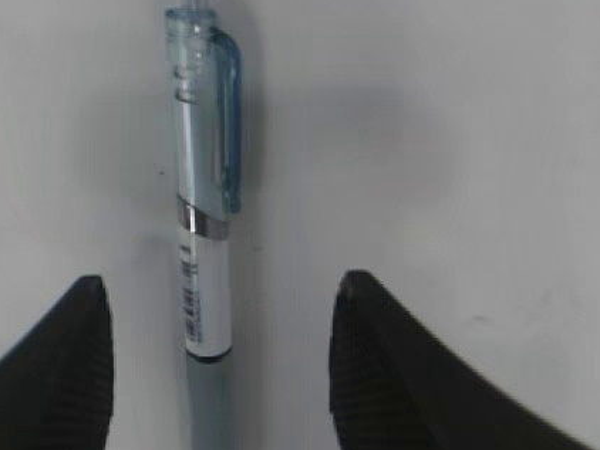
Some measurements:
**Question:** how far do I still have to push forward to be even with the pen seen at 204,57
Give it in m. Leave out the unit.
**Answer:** 0.04

